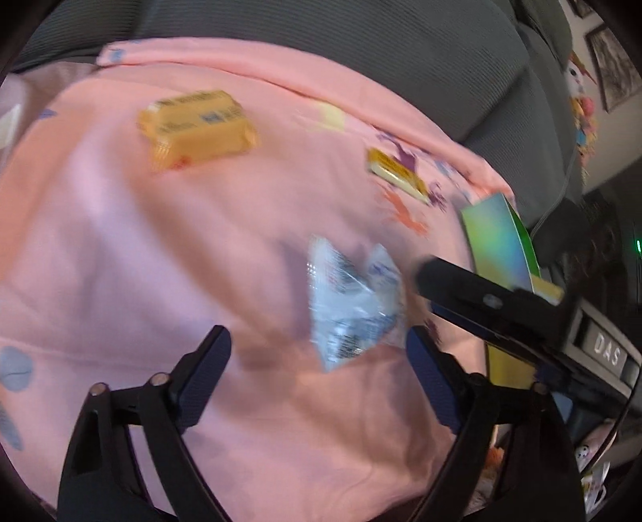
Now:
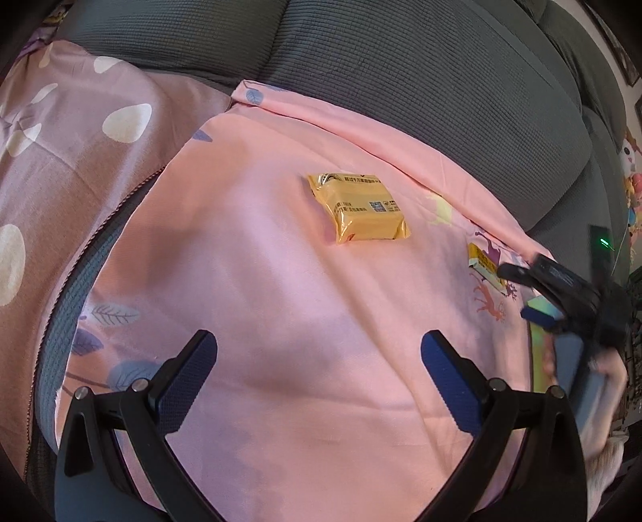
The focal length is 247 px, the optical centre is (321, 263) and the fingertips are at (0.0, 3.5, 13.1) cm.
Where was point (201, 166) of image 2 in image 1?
[44, 142]
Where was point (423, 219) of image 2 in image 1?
[300, 128]
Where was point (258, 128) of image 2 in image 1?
[109, 85]
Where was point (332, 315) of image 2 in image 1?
[150, 259]
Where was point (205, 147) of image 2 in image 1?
[50, 123]
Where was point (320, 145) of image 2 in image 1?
[172, 79]
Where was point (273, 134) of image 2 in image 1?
[123, 85]
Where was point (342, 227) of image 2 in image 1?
[162, 151]
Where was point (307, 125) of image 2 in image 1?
[165, 65]
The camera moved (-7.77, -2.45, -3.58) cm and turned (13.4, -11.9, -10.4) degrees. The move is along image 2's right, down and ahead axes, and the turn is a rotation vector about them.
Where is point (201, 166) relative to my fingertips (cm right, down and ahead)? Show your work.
In image 1: (44, 142)
Lens distortion: too large to triangulate
Depth by eye ~ 17.1 cm
Right of the camera ~ -9.7 cm
Down from the camera ~ -7.9 cm
Offset = (right, down, depth) - fingertips = (-9.7, -7.9, 17.1) - (0.0, 3.5, 13.1) = (-9.7, -11.4, 4.0) cm
Would closing now pinch that exact spot? no
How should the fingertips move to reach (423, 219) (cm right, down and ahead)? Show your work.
In image 1: (300, 128)
Lens distortion: too large to triangulate
Depth by eye ~ 28.0 cm
Right of the camera ~ 12.5 cm
Down from the camera ~ -5.4 cm
Offset = (right, down, depth) - fingertips = (12.5, -5.4, 28.0) - (0.0, 3.5, 13.1) = (12.5, -8.9, 14.9) cm
Would closing now pinch that exact spot? no
